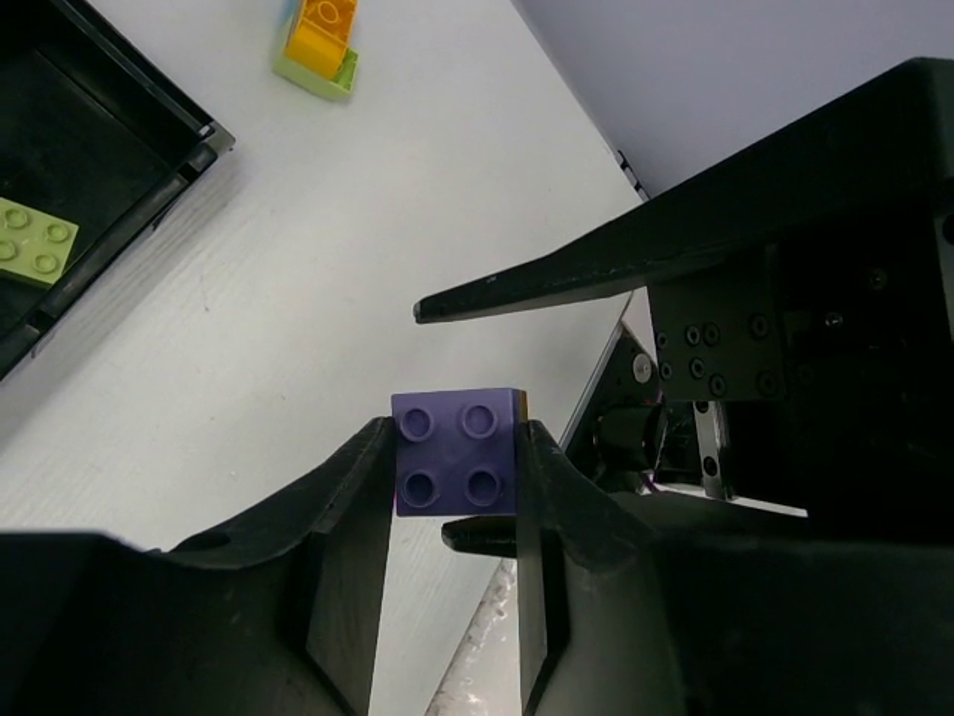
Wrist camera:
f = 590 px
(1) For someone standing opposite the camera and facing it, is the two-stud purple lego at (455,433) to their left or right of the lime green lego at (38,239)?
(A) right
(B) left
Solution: B
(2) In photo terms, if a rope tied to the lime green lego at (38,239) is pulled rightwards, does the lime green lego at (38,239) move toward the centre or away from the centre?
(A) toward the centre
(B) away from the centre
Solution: A
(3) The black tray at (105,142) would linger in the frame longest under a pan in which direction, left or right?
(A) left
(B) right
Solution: A
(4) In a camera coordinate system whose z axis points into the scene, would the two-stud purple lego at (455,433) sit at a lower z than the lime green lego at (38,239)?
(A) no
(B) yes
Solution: B
